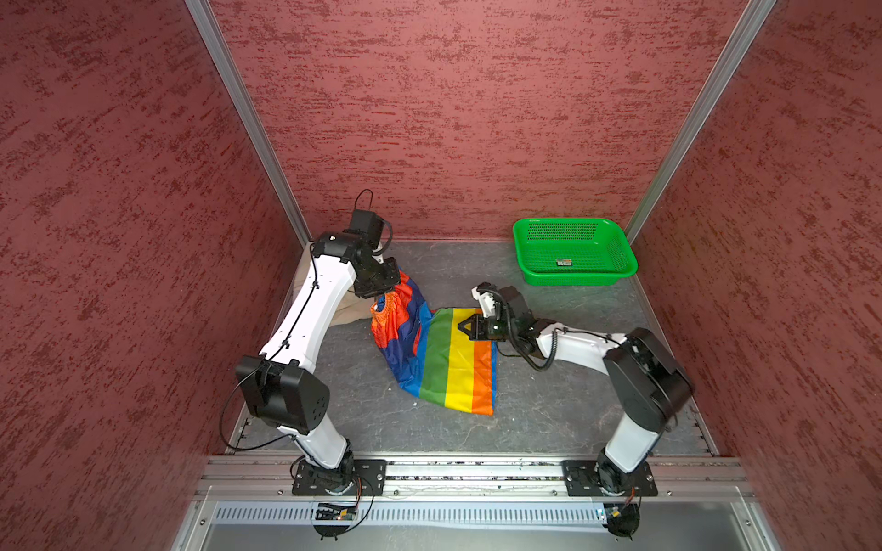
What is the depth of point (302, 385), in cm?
42.5
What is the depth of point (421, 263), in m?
1.176
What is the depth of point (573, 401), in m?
0.873
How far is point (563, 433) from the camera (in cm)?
82.2
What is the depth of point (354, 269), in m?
0.556
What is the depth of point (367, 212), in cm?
63.5
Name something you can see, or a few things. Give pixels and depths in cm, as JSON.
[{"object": "green plastic basket", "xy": [592, 252], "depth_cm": 121.2}]
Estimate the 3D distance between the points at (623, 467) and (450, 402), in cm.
38.6
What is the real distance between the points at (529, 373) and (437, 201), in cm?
62.4
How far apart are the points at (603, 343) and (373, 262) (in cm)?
44.0
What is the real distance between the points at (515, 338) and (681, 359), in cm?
62.2
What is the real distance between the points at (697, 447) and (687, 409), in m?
0.105
